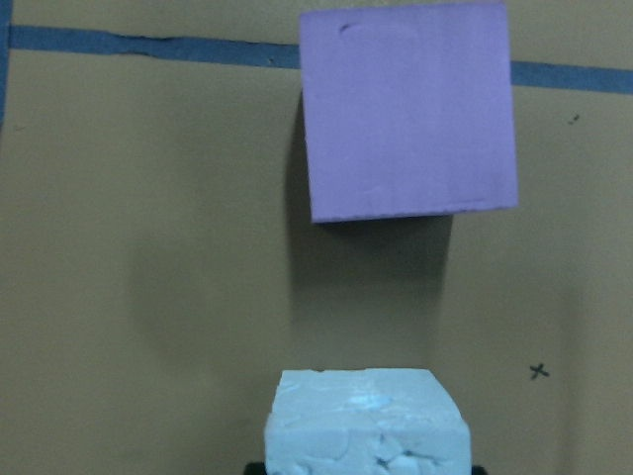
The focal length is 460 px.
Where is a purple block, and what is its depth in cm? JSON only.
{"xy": [407, 93], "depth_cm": 13.1}
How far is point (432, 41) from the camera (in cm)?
13.0
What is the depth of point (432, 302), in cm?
19.2
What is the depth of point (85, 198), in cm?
18.9
